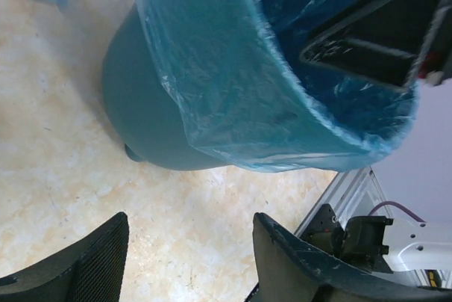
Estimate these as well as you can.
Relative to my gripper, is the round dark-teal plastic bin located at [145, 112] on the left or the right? left
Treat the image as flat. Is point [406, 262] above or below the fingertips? below
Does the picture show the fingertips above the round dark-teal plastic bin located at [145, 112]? no
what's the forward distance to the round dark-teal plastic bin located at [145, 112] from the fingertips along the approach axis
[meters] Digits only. 0.169
